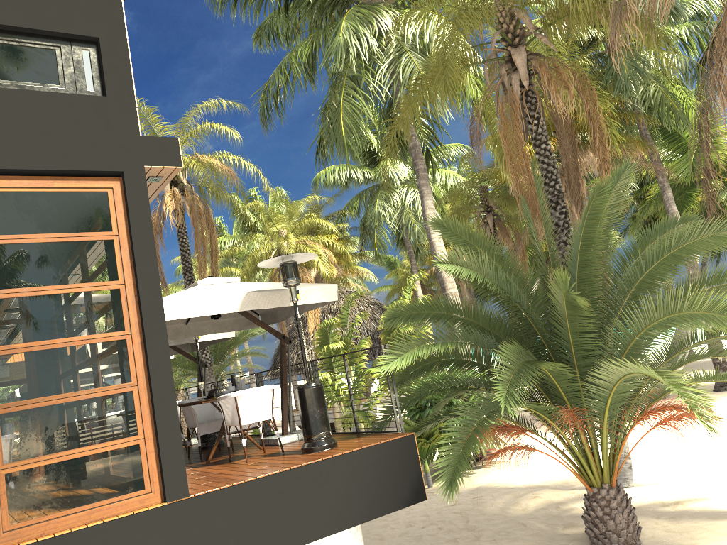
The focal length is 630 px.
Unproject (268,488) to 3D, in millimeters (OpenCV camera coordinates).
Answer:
(-873, 2101, 5796)

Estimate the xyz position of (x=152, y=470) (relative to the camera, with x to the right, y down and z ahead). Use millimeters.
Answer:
(-1790, 1783, 5334)

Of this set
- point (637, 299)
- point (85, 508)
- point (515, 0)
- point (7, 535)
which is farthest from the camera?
point (515, 0)

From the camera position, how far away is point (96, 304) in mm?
5427

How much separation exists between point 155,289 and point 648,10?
817 cm

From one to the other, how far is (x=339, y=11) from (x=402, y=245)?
739 inches

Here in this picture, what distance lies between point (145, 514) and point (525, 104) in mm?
8044

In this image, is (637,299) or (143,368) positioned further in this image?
(637,299)

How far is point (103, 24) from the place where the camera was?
5.96 metres

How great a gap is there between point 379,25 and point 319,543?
11.9 meters

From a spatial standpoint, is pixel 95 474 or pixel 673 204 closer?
pixel 95 474

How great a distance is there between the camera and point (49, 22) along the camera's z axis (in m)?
5.68

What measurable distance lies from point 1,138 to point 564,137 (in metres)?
8.98

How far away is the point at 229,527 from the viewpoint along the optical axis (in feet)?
18.1

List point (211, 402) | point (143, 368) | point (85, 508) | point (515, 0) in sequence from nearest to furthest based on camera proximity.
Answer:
1. point (85, 508)
2. point (143, 368)
3. point (211, 402)
4. point (515, 0)

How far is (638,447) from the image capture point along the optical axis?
13.4 meters

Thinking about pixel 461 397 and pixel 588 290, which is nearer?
pixel 588 290

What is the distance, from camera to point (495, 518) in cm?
937

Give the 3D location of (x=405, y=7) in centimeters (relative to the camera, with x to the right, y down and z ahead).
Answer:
(114, -686, 1706)

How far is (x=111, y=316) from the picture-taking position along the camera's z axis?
5473 millimetres

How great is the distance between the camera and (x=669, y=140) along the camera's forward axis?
2643 cm

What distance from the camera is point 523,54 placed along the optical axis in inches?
406

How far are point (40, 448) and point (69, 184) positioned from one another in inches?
87.3
